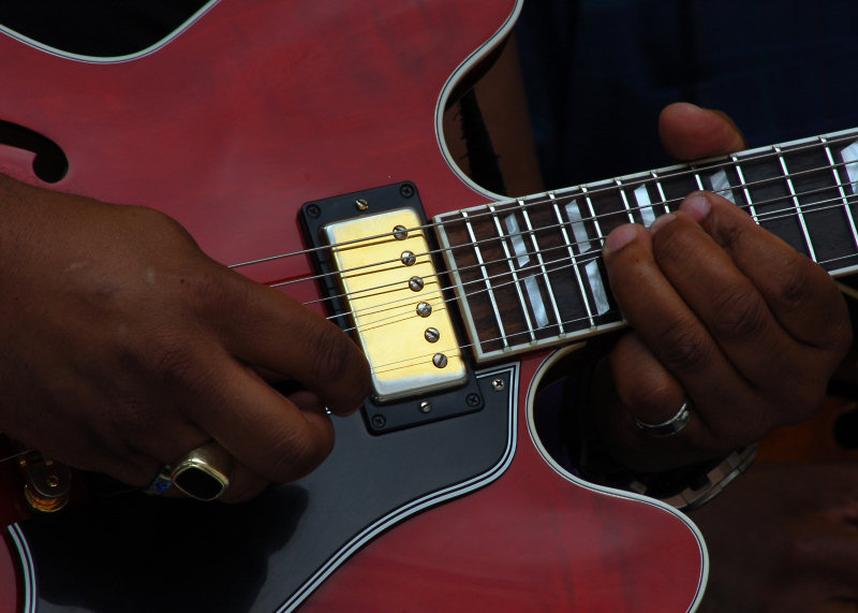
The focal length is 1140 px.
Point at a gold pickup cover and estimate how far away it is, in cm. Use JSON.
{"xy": [397, 303], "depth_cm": 41.9}
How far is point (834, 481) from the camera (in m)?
0.563
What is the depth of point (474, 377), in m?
0.421
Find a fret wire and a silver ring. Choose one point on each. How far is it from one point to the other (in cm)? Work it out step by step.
Fret wire: at (513, 273), depth ≈ 42.8 cm
Silver ring: at (669, 423), depth ≈ 43.8 cm
Offset across the image ≈ 8.4 cm
Depth offset = 43.8 - 42.8 = 1.0 cm
Distance = √(offset across the image² + depth offset²) = √(8.4² + 1.0²) = 8.5 cm
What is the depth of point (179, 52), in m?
0.434
